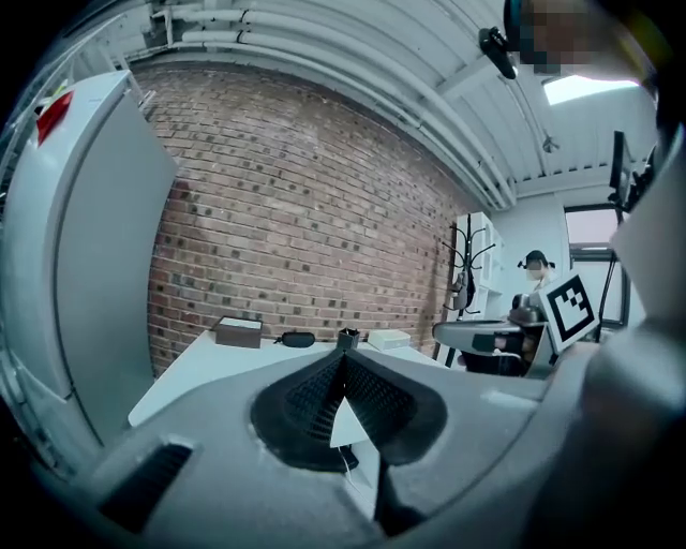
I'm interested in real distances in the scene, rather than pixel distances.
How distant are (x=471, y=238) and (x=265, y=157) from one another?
1.48m

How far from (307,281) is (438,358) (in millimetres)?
1458

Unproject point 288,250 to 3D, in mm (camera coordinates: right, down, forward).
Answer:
(-281, -107, 808)

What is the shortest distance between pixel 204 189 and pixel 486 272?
85.08 inches

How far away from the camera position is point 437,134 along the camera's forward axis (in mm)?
1107

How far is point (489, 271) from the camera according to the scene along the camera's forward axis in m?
1.24

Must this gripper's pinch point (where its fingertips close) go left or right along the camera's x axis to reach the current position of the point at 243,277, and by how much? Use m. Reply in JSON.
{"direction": "left", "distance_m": 0.493}

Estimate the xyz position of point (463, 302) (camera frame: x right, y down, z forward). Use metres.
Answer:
(0.834, 0.222, 0.960)

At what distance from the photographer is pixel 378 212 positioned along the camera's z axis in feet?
3.42

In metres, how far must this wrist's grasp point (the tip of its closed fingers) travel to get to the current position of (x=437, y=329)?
0.13

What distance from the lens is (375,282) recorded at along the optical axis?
104.5cm

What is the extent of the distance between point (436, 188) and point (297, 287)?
1541 mm

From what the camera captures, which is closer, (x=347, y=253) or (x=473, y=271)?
(x=347, y=253)

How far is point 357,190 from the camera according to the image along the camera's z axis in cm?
96.9

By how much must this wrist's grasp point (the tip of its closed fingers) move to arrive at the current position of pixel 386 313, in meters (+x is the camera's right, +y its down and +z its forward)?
(0.296, 0.247, 0.986)

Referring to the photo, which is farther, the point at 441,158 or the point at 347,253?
the point at 441,158

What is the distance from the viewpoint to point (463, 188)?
5.291 ft

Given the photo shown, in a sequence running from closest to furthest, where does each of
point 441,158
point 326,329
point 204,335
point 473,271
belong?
point 204,335 < point 326,329 < point 473,271 < point 441,158

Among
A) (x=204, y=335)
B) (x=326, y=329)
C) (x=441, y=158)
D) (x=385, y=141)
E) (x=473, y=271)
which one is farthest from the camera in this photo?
(x=441, y=158)

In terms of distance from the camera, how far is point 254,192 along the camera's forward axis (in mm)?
718

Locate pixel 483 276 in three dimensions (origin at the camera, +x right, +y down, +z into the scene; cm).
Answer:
(127.1, 4.6, 119.1)

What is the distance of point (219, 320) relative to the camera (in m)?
0.67

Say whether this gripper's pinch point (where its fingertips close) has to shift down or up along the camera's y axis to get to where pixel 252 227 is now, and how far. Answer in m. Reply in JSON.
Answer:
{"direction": "up", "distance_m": 0.267}

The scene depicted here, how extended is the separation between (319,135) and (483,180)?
1.97m

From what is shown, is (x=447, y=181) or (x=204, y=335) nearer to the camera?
(x=204, y=335)

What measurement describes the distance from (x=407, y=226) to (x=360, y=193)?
452 mm

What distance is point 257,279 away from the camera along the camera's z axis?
0.75 meters
